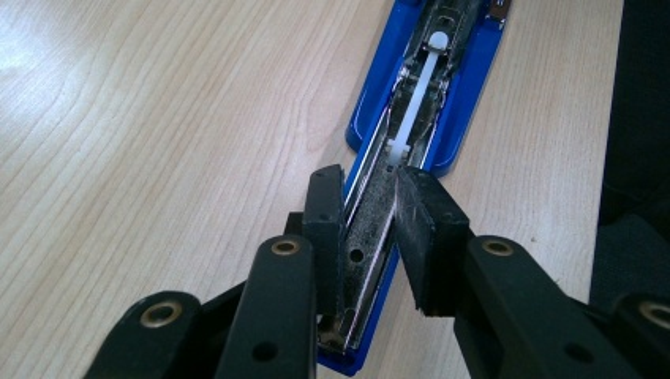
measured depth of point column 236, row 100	0.166 meters
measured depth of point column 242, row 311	0.056 meters
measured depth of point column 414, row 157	0.115 meters
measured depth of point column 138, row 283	0.136 meters
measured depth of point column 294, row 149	0.157 meters
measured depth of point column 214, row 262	0.139 meters
